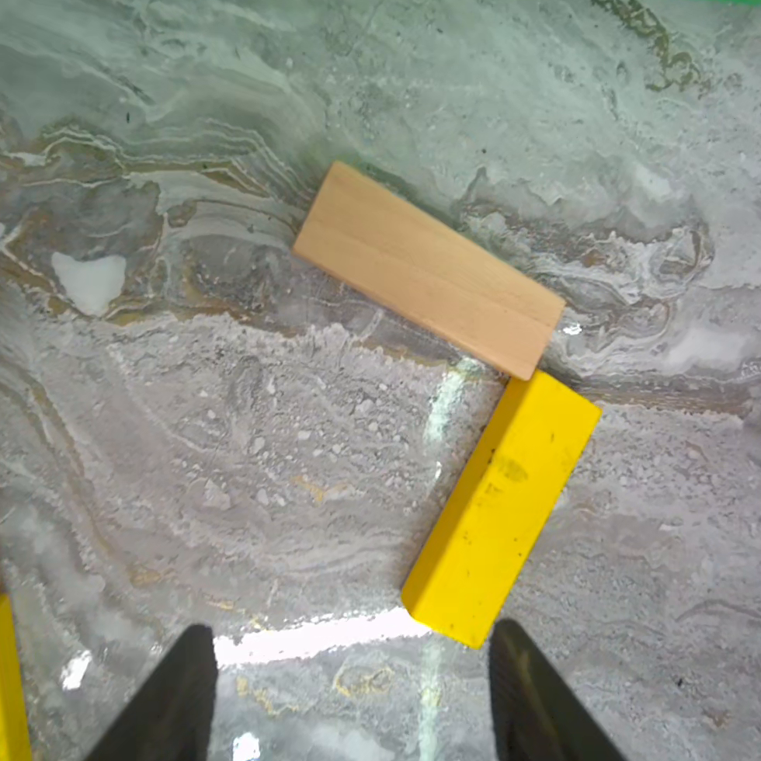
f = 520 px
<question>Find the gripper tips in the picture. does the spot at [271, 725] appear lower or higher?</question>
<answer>In the picture, the spot at [271, 725] appears lower than the gripper tips.</answer>
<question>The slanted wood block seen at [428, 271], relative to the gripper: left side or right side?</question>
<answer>I'm going with right.</answer>
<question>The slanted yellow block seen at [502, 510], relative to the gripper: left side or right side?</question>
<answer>I'm going with right.</answer>
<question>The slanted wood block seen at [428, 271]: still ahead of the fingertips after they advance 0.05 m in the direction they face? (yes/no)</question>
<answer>yes</answer>
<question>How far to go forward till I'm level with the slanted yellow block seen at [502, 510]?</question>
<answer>Looks like 7.4 cm.</answer>
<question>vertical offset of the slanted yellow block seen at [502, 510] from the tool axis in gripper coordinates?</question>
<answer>Shift 3.9 cm down.</answer>
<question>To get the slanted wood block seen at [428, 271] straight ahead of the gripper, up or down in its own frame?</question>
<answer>You'd move up.</answer>
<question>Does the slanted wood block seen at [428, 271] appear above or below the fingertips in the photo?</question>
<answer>The slanted wood block seen at [428, 271] appears above the fingertips in the photo.</answer>
